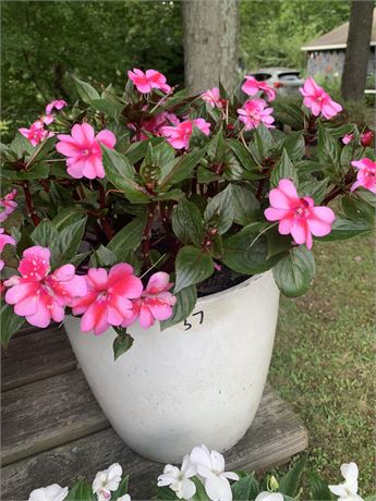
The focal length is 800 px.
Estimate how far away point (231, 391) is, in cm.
117.1
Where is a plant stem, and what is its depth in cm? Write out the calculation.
Pixel: (148, 235)
Endpoints: (145, 269), (152, 203)
Size in pixels = sqrt((152 - 145)**2 + (269 - 203)**2) = 66 px
Actual size ~ 8.5 cm
Distance = focal length * actual size / size in pixels = 800 * 8.5 / 66 = 103.0 cm
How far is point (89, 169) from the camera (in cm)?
95.5
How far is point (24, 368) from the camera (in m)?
1.458
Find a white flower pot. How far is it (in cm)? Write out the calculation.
Pixel: (185, 374)
Endpoints: (105, 413), (275, 326)
Size in pixels = sqrt((275 - 105)**2 + (413 - 326)**2) = 191 px
Actual size ~ 27.2 cm
Distance = focal length * actual size / size in pixels = 800 * 27.2 / 191 = 113.9 cm
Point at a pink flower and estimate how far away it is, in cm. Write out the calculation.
Pixel: (43, 288)
Endpoints: (7, 292), (85, 283)
Size in pixels = sqrt((85 - 7)**2 + (292 - 283)**2) = 79 px
Actual size ~ 8.7 cm
Distance = focal length * actual size / size in pixels = 800 * 8.7 / 79 = 88.1 cm
